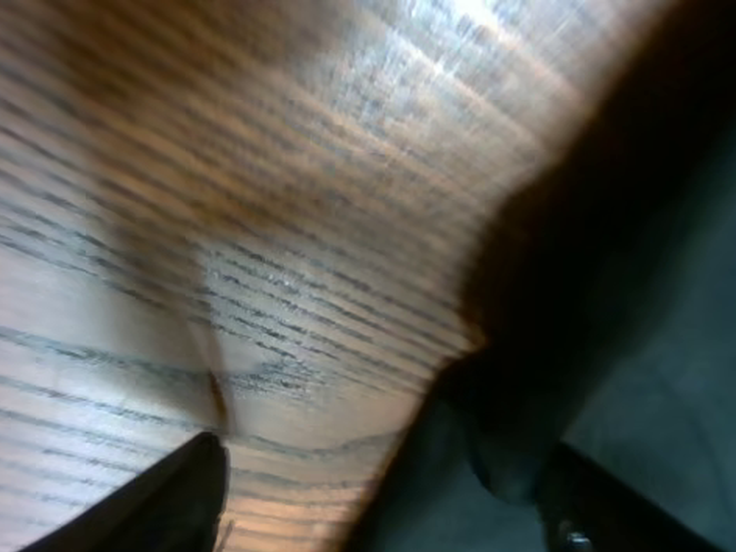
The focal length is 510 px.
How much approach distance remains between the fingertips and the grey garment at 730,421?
Approximately 2.9 centimeters.

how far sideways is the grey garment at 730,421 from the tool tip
Right 8.8 centimeters.

